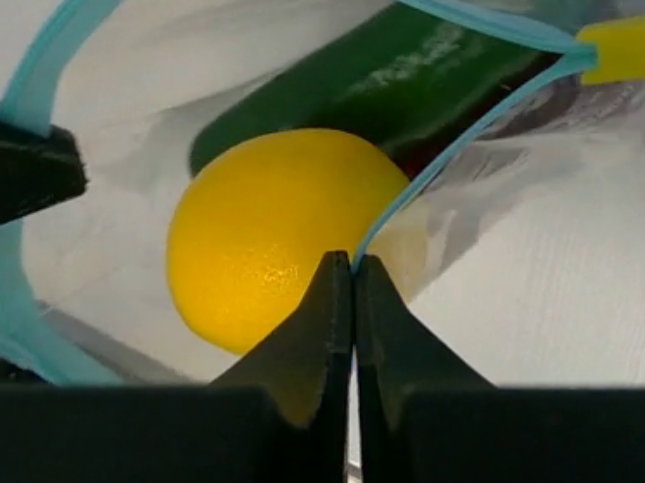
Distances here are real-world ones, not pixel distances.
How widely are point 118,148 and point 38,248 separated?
0.268 ft

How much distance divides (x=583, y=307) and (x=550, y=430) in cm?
29.3

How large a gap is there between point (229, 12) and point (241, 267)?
0.23 m

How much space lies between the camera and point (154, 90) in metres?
0.39

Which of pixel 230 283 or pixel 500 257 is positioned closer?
pixel 230 283

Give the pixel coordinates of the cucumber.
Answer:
[389, 80]

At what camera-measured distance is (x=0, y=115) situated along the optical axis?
0.16m

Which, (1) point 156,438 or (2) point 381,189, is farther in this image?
(2) point 381,189

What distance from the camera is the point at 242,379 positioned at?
0.08m

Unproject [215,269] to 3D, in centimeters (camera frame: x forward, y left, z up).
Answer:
(17.8, 2.7, -0.7)

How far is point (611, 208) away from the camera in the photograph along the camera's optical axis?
11.35 inches

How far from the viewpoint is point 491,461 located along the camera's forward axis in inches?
1.28

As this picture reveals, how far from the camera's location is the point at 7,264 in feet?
0.64

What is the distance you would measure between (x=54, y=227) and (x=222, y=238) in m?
0.29

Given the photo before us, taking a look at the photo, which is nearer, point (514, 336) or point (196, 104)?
point (514, 336)

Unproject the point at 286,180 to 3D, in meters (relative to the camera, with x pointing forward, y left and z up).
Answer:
(0.173, 0.009, 0.016)

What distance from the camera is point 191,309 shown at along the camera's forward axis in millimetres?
186

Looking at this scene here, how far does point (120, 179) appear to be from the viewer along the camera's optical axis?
1.371ft
